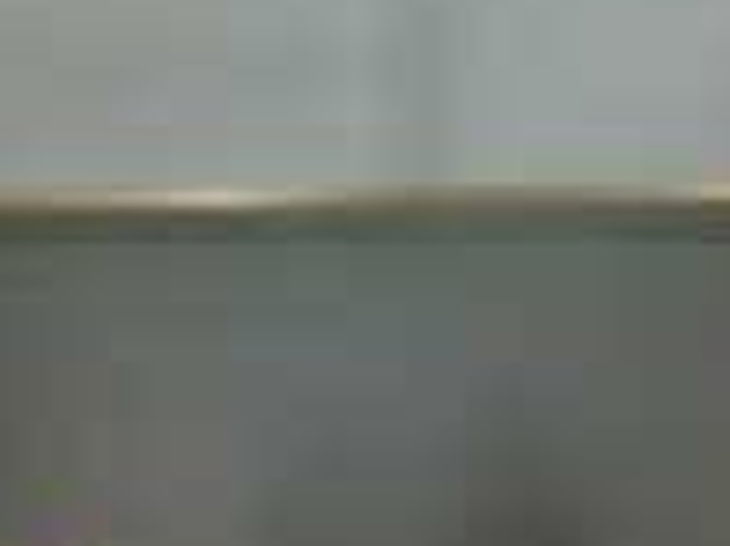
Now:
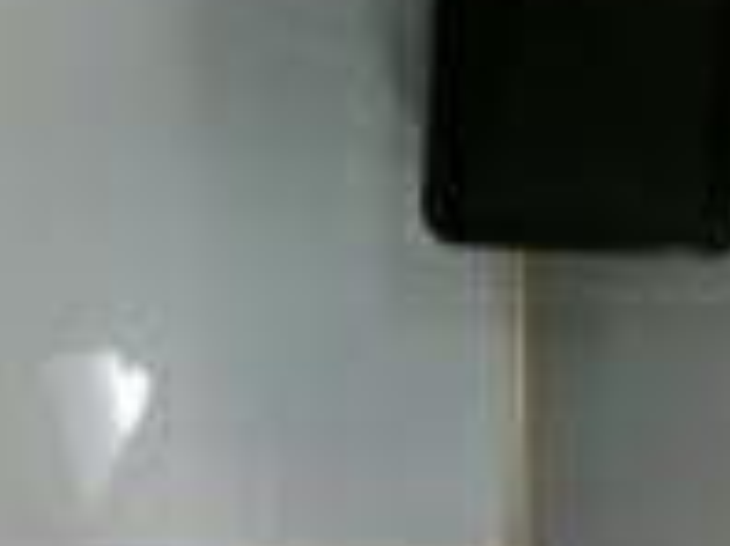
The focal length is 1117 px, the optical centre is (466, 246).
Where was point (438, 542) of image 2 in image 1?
out of view
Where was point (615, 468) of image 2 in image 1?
out of view
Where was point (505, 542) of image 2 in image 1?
out of view
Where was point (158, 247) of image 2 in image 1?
out of view
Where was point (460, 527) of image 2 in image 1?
out of view
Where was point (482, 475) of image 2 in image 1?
out of view
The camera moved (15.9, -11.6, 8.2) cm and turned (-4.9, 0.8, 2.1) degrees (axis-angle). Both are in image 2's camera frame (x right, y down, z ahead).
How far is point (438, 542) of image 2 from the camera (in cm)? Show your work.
Match in image 1: out of view, so can't triangulate
Depth ≈ 23.3 cm
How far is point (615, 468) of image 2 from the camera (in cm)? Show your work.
Match in image 1: out of view, so can't triangulate
Depth ≈ 24.1 cm
